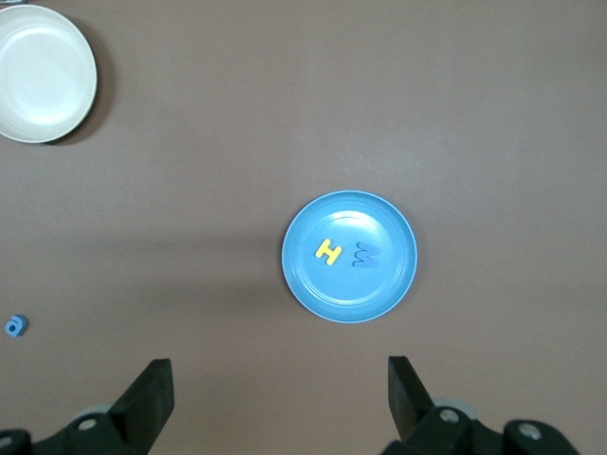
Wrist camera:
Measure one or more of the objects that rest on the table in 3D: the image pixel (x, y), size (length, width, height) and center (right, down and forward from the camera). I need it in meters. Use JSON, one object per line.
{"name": "blue plate", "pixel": [349, 256], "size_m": [0.194, 0.192, 0.018], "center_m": [0.068, 0.043, 0.552]}

